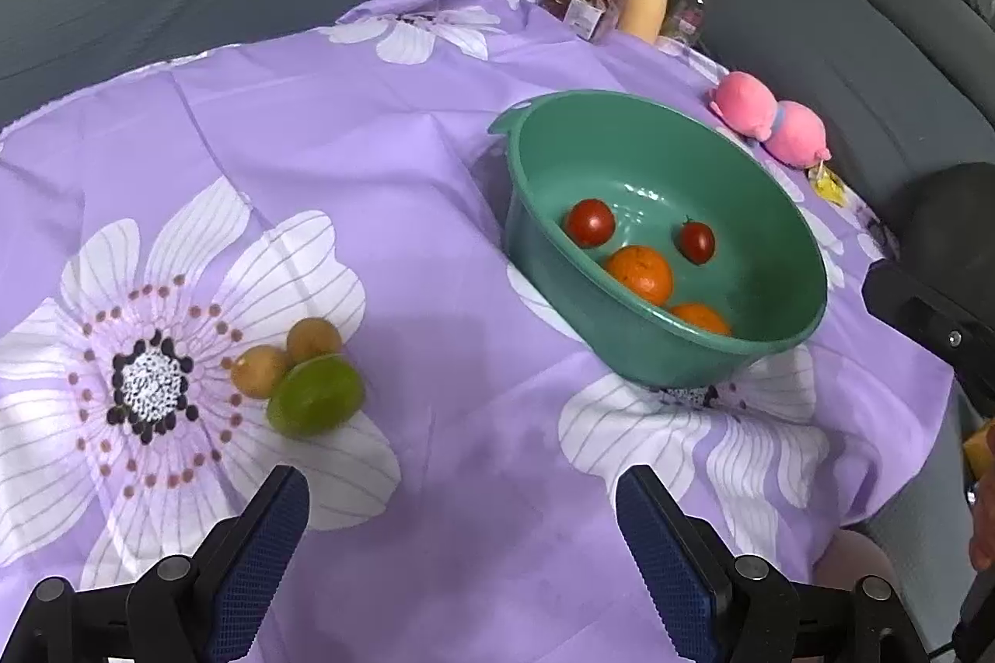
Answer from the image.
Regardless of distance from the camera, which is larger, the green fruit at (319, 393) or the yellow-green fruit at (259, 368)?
The green fruit

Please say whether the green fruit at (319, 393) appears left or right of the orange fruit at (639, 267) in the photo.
Left

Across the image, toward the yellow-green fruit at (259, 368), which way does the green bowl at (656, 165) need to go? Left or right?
Left

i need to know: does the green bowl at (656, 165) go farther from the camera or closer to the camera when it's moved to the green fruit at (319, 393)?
Closer

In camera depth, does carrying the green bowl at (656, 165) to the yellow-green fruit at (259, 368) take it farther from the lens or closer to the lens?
Closer

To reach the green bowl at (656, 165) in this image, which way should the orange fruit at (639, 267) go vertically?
Up

